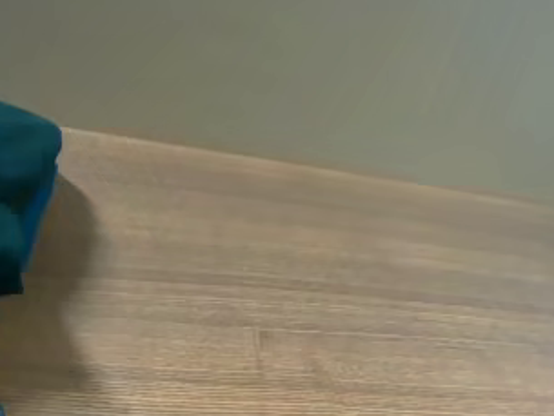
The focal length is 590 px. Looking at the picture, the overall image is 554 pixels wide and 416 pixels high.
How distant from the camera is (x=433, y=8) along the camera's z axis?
0.58m

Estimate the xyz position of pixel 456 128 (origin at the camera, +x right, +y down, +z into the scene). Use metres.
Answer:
(0.200, -0.089, 0.649)

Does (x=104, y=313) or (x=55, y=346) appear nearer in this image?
(x=55, y=346)

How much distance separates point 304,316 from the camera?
41.3cm

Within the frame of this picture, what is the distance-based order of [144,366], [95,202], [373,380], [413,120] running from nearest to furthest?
[144,366] → [373,380] → [95,202] → [413,120]

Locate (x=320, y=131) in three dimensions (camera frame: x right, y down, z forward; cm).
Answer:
(4.7, -8.2, 63.4)

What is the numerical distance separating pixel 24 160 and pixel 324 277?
0.757 feet

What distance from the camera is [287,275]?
45.4cm

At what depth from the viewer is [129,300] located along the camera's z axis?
15.23 inches

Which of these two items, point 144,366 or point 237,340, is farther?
point 237,340

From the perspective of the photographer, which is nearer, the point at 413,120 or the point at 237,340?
the point at 237,340

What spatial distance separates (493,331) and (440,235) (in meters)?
0.14

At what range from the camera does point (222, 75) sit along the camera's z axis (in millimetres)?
592

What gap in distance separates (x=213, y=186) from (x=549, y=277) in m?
0.33

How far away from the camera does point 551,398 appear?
0.39 m

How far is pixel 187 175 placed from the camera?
1.844ft

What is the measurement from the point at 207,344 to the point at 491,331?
0.22 m

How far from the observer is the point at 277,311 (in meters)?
0.41

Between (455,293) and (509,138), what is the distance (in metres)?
0.26

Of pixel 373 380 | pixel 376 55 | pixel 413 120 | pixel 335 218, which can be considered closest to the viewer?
pixel 373 380

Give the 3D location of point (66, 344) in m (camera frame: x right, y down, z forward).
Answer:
(-0.121, 0.078, 0.341)

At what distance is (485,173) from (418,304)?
0.29 metres

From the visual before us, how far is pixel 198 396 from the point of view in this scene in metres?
0.33
